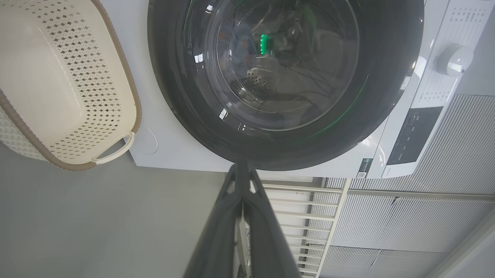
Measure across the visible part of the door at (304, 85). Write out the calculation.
Physical size ≈ 43.6 cm
Endpoints: (159, 85), (401, 85)
Size in pixels = 401 - 159 = 242 px
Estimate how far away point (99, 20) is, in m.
0.342
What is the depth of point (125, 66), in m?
0.400
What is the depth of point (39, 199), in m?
0.336
